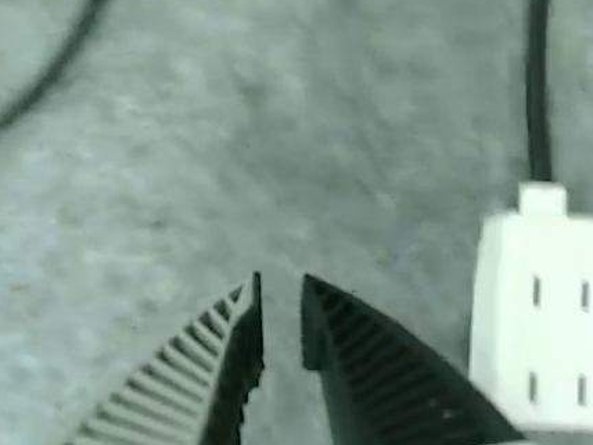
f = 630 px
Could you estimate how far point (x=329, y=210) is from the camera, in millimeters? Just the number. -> 154
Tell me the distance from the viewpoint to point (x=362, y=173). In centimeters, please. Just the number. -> 15.7
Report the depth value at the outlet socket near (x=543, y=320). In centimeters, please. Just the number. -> 14.8
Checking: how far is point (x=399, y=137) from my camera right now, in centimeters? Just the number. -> 15.7
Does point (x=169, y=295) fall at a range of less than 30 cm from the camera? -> yes
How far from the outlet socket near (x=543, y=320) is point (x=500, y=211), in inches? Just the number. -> 1.1
